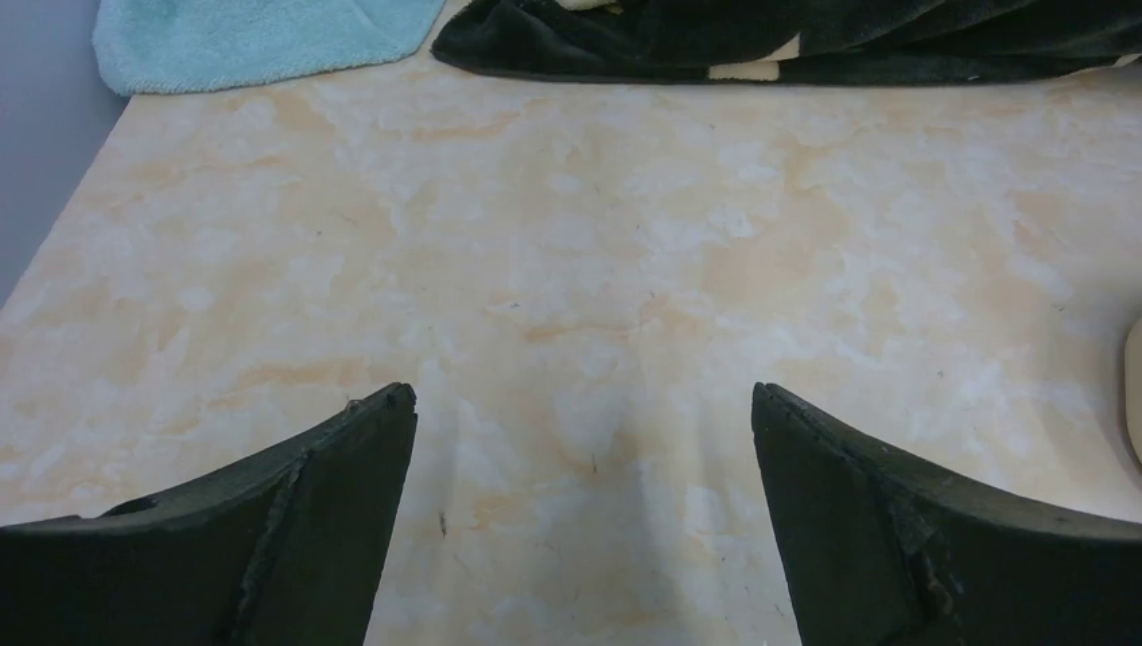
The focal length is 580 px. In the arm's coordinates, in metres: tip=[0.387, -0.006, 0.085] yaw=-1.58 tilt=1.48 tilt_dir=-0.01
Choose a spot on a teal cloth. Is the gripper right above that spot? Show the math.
Teal cloth: at (257, 41)
Where the gripper would land: (592, 487)
Gap right in the picture ≈ -0.193 m
Gap up in the picture ≈ 0.261 m
Picture right, in the arm's axes = (cos(yaw), sin(yaw)) = (cos(-1.58), sin(-1.58)) = (-0.009, -1.000)
Picture up, in the arm's axes = (-sin(yaw), cos(yaw)) = (1.000, -0.009)
Move = gap right × picture right + gap up × picture up = -0.193 × (-0.009, -1.000) + 0.261 × (1.000, -0.009) = (0.263, 0.191) m
Target = tip + move = (0.387, -0.006) + (0.263, 0.191) = (0.650, 0.185) m
Distance to move = √(0.263² + 0.191²) = 0.325 m
Lined up (within 0.02 m)? 0.325 ≥ 0.02, so no
